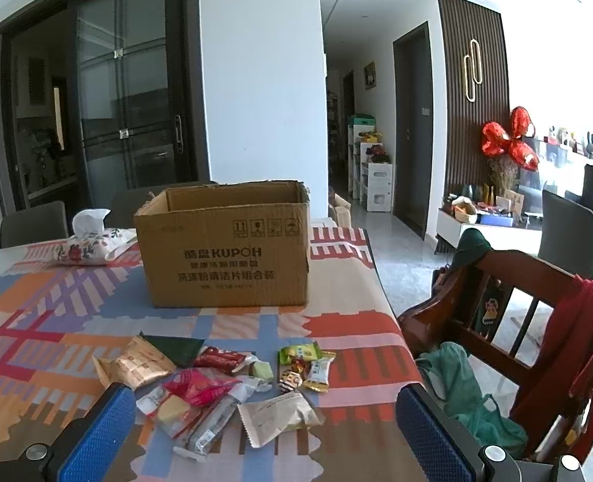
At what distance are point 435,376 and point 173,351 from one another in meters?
0.403

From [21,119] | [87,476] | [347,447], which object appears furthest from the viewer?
[21,119]

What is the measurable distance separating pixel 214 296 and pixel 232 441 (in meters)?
0.228

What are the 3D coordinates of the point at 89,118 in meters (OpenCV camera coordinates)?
(-1.154, -0.764, 1.453)

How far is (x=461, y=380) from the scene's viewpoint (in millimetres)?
416

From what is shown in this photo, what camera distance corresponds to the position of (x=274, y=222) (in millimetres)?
384

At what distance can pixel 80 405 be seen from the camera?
239 mm

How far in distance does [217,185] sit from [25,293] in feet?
1.533

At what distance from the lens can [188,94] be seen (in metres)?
1.430

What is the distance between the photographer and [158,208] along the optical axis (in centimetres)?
46.0

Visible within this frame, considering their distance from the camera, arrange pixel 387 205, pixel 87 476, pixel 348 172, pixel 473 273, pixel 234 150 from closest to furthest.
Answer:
pixel 87 476, pixel 473 273, pixel 234 150, pixel 387 205, pixel 348 172

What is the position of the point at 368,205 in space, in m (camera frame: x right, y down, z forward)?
(0.863, -0.444, 3.738)

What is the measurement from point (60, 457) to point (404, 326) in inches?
19.02

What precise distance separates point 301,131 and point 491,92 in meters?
1.828

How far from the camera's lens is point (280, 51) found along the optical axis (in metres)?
1.348

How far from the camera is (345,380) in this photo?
297mm

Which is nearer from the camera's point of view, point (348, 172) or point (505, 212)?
point (505, 212)

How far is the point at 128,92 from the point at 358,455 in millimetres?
1858

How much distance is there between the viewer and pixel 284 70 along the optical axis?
4.545 feet

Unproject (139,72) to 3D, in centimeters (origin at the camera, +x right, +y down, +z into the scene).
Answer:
(-81.0, -96.2, 140.6)

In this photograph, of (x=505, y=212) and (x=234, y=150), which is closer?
(x=234, y=150)

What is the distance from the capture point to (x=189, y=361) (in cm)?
31.3
